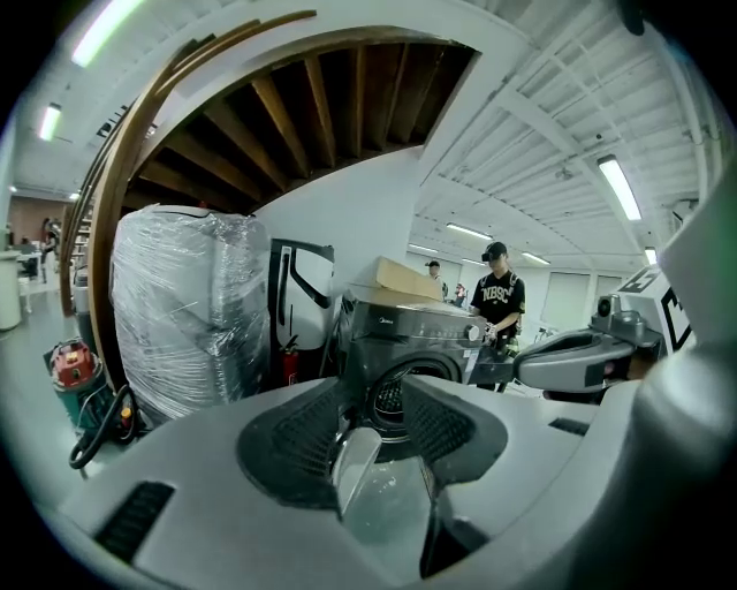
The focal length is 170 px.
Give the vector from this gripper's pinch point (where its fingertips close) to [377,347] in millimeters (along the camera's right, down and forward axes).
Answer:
(16, 126, 453)

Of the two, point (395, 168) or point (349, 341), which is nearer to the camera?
point (349, 341)

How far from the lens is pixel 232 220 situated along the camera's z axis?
473mm

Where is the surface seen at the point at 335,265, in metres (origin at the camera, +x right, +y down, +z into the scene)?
(-0.335, -0.274, 1.667)

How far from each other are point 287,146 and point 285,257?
0.84 meters

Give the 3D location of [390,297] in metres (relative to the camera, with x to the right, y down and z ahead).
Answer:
(0.092, 0.019, 0.758)

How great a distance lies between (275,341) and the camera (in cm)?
119.3

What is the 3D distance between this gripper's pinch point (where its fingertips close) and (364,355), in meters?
0.48

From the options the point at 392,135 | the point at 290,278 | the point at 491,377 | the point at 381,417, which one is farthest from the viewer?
the point at 392,135

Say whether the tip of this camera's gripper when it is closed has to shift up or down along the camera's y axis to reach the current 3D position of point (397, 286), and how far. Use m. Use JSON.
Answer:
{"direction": "up", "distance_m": 0.103}

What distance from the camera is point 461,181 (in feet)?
7.36

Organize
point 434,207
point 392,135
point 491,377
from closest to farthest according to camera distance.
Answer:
point 491,377 → point 392,135 → point 434,207

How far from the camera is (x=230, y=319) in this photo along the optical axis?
531mm

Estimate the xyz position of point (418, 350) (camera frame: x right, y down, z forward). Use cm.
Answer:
(17.3, 20.5, 59.1)

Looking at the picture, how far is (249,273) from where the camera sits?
606mm

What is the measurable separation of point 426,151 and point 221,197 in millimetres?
2086

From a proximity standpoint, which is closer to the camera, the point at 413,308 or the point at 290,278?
the point at 413,308

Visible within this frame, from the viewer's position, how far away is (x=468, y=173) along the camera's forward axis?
197.2 cm

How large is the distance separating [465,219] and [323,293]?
12.362 feet

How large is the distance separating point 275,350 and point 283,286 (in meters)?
0.47

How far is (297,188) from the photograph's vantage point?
5.072 ft

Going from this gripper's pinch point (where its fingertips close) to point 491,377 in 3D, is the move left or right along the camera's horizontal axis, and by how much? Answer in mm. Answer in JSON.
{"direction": "right", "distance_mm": 735}

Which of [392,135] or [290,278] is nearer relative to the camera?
[290,278]

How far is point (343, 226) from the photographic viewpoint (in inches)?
64.81

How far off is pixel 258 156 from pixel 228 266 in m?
1.06

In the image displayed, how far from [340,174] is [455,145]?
127.4 centimetres

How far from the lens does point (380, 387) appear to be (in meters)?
0.60
